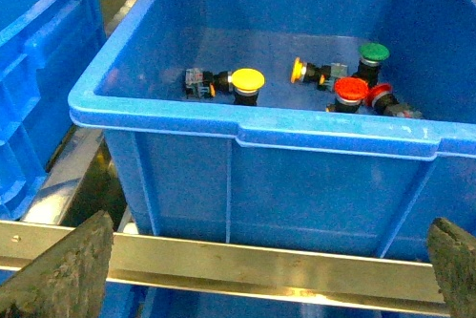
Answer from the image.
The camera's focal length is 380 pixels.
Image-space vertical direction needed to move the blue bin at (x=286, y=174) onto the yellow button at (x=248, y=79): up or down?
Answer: up
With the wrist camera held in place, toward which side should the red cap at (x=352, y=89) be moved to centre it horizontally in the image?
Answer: left
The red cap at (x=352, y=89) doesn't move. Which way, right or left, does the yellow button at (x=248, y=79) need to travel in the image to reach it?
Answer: right
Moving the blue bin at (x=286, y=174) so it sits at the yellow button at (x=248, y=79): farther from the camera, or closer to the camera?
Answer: farther
